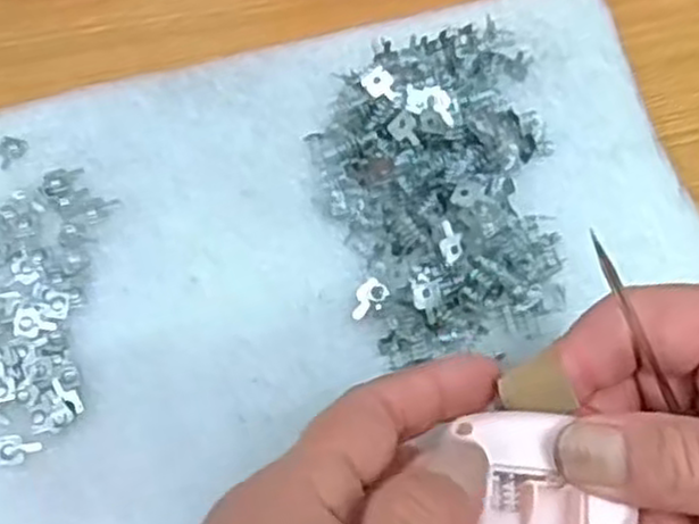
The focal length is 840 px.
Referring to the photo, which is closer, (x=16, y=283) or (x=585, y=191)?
(x=16, y=283)

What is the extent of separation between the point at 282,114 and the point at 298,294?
3.01 inches

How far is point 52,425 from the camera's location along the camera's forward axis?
0.893 feet

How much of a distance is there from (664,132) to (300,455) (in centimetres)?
22.0

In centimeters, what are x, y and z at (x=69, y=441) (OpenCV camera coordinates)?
(-9.5, 6.1, 27.2)

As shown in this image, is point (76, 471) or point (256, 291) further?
point (256, 291)

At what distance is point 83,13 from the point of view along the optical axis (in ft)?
1.176

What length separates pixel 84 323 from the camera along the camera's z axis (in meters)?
0.290

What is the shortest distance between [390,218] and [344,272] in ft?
0.083

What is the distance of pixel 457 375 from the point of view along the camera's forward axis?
243 millimetres

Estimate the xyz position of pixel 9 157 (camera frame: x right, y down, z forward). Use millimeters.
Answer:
(-132, -40, 317)

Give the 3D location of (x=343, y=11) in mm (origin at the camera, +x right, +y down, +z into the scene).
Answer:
(-4, -104, 361)

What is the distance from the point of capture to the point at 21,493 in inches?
10.34

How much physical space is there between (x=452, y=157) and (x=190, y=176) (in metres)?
0.098

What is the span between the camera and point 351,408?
0.223m

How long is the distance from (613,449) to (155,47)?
0.794 ft

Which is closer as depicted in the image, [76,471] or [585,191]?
[76,471]

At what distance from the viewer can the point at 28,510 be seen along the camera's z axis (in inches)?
10.26

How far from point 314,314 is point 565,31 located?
0.162 meters

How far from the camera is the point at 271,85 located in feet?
1.107

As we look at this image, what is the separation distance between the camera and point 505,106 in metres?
0.329
